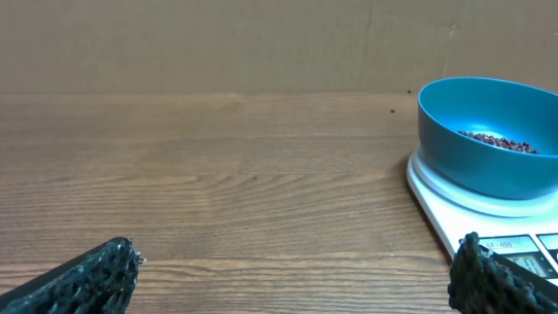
| fingertips to the sky-blue bowl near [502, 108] along approach axis | 0.30 m |
| L/R of the scale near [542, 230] w.r.t. gripper | right |
| the sky-blue bowl sideways distance from gripper | 0.24 m to the right |
